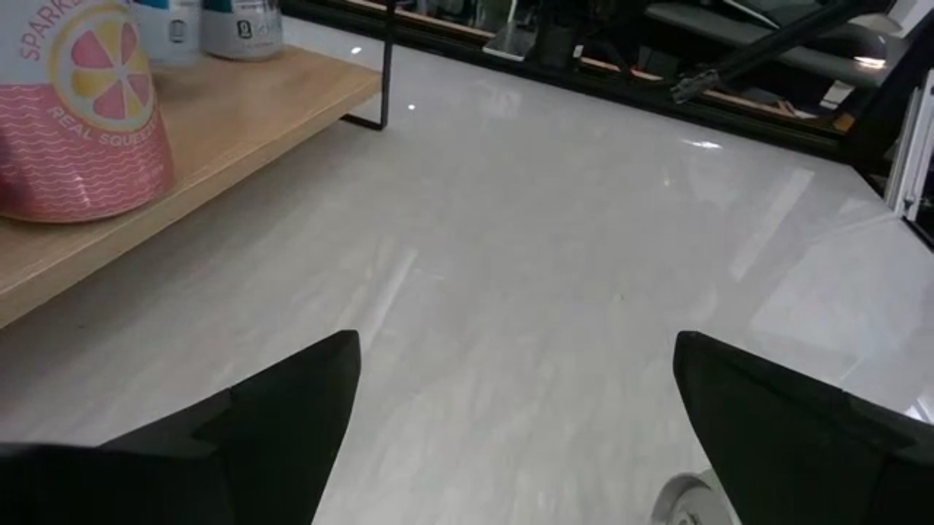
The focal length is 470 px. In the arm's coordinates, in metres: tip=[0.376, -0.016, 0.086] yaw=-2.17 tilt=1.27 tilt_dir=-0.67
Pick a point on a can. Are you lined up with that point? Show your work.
Can: at (85, 158)
Where the gripper would land, going straight down: below the picture
Error right in the picture ≈ -0.143 m
Error up in the picture ≈ 0.076 m
Picture right, in the arm's axes = (cos(yaw), sin(yaw)) = (cos(-2.17), sin(-2.17)) = (-0.564, -0.826)
Picture up, in the arm's axes = (-sin(yaw), cos(yaw)) = (0.826, -0.564)
Move = error right × picture right + error up × picture up = -0.143 × (-0.564, -0.826) + 0.076 × (0.826, -0.564) = (0.143, 0.075) m
Goal = tip + move = (0.376, -0.016) + (0.143, 0.075) = (0.519, 0.059) m
Distance to move = √(0.143² + 0.075²) = 0.161 m
Lined up (within 0.02 m)? 0.161 ≥ 0.02, so no
